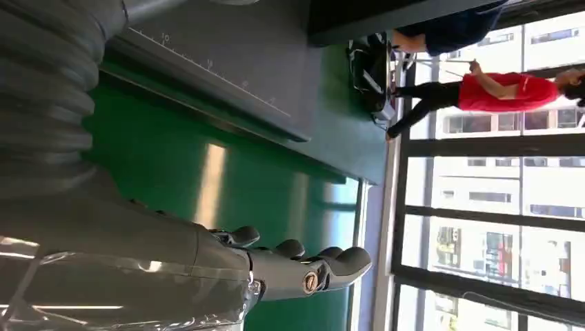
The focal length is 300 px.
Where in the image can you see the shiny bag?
[103,293]

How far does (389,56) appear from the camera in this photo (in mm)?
631
